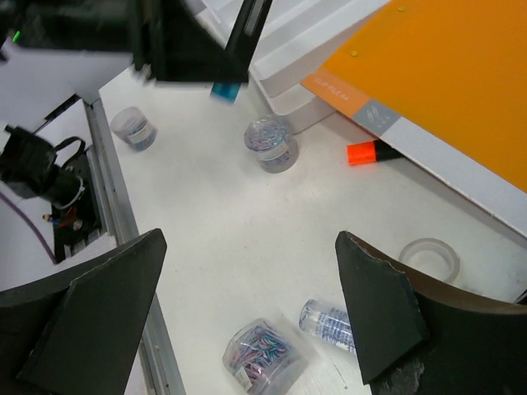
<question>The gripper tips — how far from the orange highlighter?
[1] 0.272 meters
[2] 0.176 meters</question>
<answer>1</answer>
